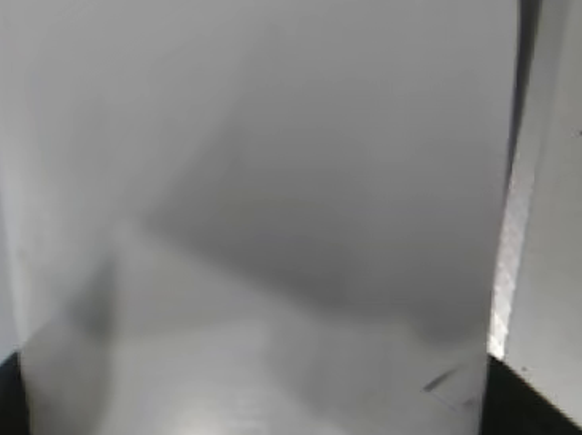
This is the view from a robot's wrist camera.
Which lies at a shorter distance from the camera: the eraser at x=255, y=202 or pixel x=568, y=180?
Answer:
The eraser at x=255, y=202
What's the camera's distance to pixel x=285, y=354, in millimetres? A rough figure will do. Spell it out.
Answer:
One hundred millimetres
How much distance separates the camera from pixel x=457, y=359, in millimetres? A rough figure will do. Spell it out.
Answer:
One hundred four millimetres
How far is the eraser at x=255, y=202 located from pixel x=457, y=359, in millimetres? A rough figure will do. Spell it out.
Answer:
Thirty-five millimetres
